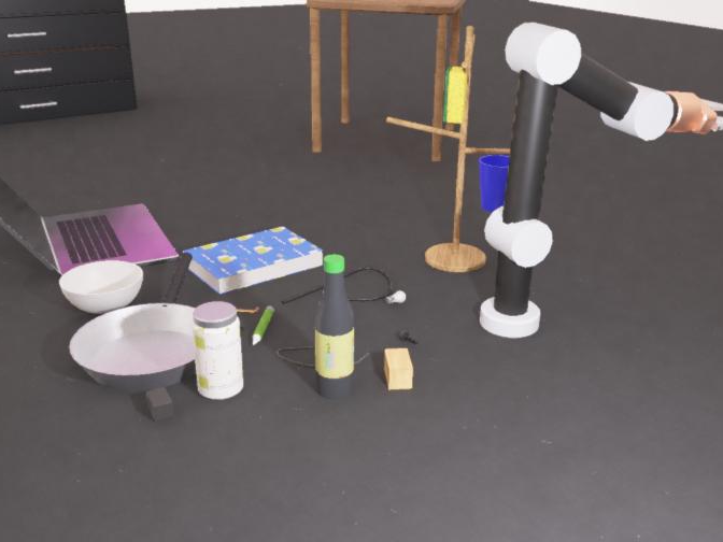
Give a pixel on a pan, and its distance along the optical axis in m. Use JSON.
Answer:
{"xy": [140, 342], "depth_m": 1.390}

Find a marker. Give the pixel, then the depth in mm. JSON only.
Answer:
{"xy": [263, 325], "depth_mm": 1425}

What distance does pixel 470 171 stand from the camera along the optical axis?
2314 mm

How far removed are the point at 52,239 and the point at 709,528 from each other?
4.757 ft

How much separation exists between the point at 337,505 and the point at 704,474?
513 millimetres

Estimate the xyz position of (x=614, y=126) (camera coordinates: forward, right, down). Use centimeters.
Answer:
(137.0, 44.9, -25.6)

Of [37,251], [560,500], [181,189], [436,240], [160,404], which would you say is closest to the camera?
[560,500]

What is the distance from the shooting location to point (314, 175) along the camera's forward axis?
2.259m

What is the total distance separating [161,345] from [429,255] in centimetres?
62.5

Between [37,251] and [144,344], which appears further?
[37,251]

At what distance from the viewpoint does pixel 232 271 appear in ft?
5.206

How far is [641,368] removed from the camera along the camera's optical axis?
4.354 feet

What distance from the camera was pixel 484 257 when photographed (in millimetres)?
1712

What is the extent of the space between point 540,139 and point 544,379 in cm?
39.9

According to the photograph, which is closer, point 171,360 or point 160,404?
point 160,404

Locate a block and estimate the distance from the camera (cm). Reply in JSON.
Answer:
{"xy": [159, 403], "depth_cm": 117.8}

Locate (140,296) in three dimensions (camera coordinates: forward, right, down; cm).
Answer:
(156.0, -43.5, 5.0)

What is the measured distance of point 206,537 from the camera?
0.971 m

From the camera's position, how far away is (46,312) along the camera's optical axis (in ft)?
4.911

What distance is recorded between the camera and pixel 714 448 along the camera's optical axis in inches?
44.39
